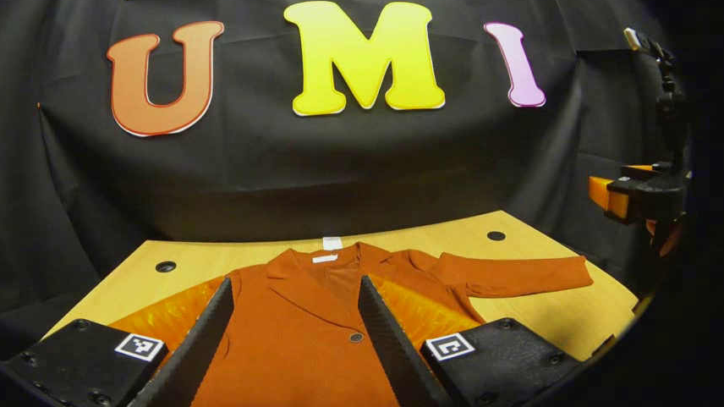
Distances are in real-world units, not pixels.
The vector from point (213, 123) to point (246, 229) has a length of 30.5 cm.
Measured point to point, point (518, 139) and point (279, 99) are 65.8 cm apart.
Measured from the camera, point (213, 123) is 47.4 cm away.
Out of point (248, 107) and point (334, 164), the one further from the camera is point (334, 164).
